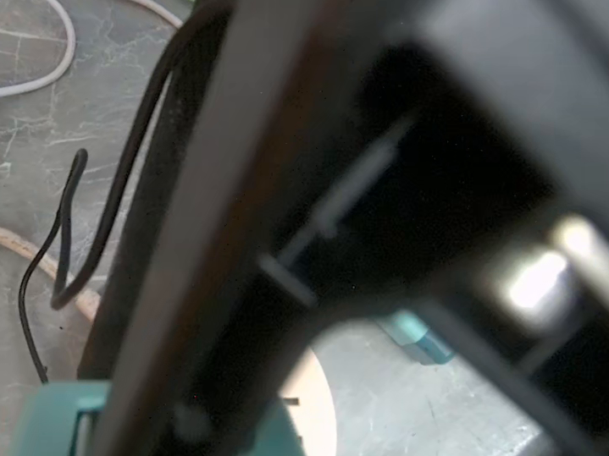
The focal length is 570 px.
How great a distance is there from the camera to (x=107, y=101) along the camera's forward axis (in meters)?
0.266

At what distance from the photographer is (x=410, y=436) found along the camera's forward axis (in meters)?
0.260

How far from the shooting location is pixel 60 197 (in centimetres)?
25.1

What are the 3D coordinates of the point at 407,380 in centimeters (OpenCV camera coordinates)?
(3.9, 6.0, 26.4)

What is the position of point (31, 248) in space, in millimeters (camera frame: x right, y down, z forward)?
(-121, 9, 232)

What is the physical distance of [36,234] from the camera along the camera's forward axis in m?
0.246

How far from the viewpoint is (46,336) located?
237 mm

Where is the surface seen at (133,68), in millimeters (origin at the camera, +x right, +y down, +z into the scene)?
(-86, -75, 272)

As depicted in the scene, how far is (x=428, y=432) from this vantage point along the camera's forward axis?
261 millimetres

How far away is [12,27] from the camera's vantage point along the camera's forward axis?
265 millimetres

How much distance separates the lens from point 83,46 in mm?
270

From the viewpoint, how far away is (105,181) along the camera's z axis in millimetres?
258
